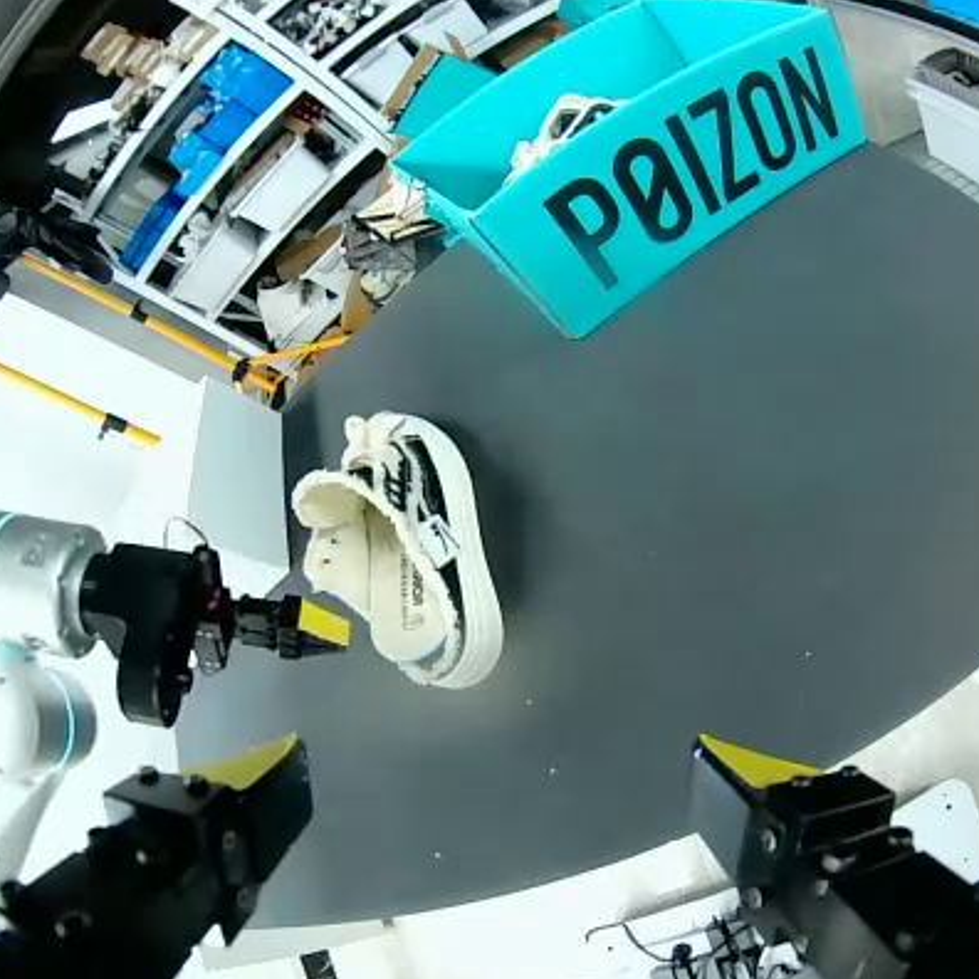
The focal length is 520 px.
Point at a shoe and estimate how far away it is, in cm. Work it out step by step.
Position in the image: (401, 559)
Edge pixels: (306, 575), (479, 536)
Size in the image = √((479 - 306)² + (575 - 536)²) = 177 px
True size ≈ 13.5 cm
Depth = focal length · true size / size in the image = 520 · 13.5 / 177 = 39.7 cm
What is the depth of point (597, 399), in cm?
38.9
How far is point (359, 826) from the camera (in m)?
0.409
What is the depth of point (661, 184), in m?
0.304
